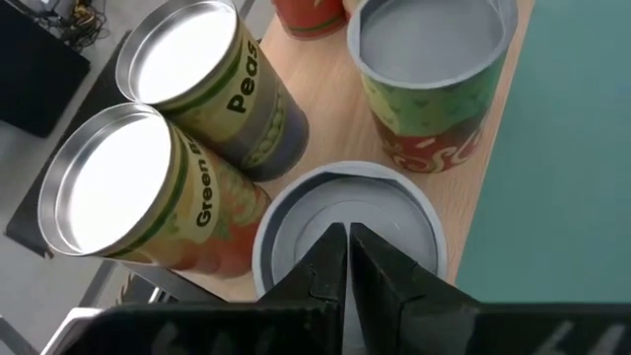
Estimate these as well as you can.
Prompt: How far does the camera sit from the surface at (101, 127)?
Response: That's 14.5 centimetres.

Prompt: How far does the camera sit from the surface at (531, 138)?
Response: That's 31.8 centimetres.

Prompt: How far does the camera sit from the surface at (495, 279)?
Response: That's 28.4 centimetres.

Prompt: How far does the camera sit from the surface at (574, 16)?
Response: That's 34.8 centimetres.

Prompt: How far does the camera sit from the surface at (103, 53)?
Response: That's 213.8 centimetres.

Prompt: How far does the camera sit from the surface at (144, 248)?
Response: That's 12.6 centimetres.

